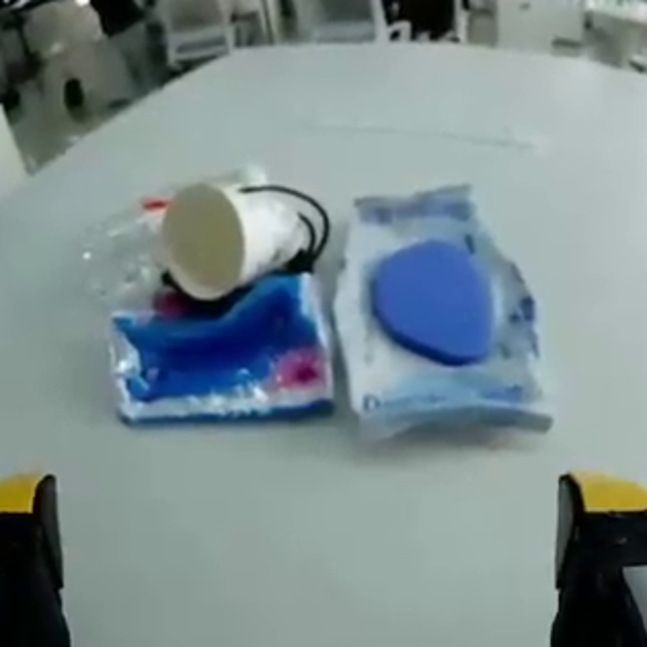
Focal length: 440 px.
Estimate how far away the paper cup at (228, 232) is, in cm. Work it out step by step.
Real size: about 6.4 cm
Opposite edges: (204, 186), (253, 281)
Apparent size = sqrt((253 - 204)^2 + (281 - 186)^2) = 107 px
Depth = focal length * real size / apparent size = 440 * 6.4 / 107 = 26.3 cm
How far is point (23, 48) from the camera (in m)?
3.348
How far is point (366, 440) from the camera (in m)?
0.215
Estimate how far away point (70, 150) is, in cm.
65.9
